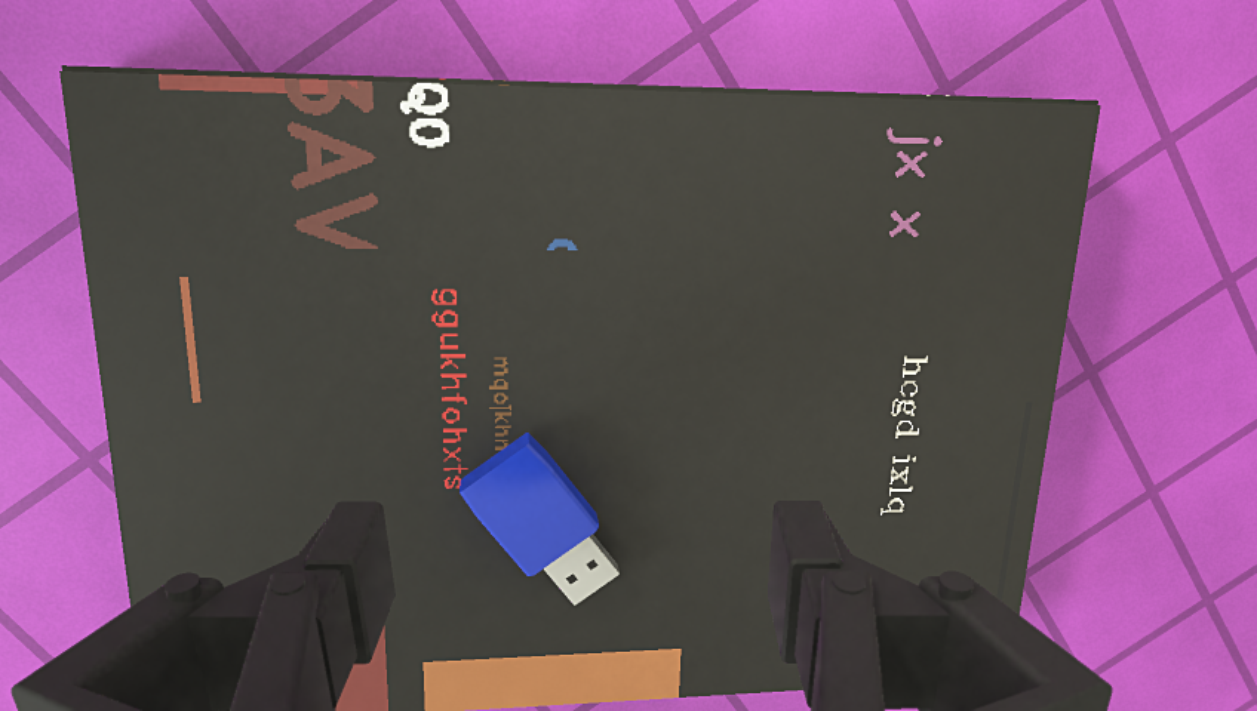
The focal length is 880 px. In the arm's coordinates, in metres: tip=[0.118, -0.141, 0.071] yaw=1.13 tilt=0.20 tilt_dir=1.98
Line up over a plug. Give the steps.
Plug: at (540, 517)
Where the gripper would land: (566, 468)
Gap right in the image: about -0.006 m
Gap up in the image: about -0.007 m
Image right, in the arm's axes = (cos(yaw), sin(yaw)) = (cos(1.13), sin(1.13)) = (0.427, 0.904)
Image up, in the arm's axes = (-sin(yaw), cos(yaw)) = (-0.904, 0.427)
Move = gap right * image right + gap up * image up = -0.006 * (0.427, 0.904) + (-0.007) * (-0.904, 0.427) = (0.004, -0.008) m
Target = tip + move = (0.118, -0.141) + (0.004, -0.008) = (0.122, -0.149) m
Distance to move = sqrt(0.004^2 + (-0.008)^2) = 0.009 m
Lined up before moving (within 0.02 m)? 0.009 < 0.02, so yes
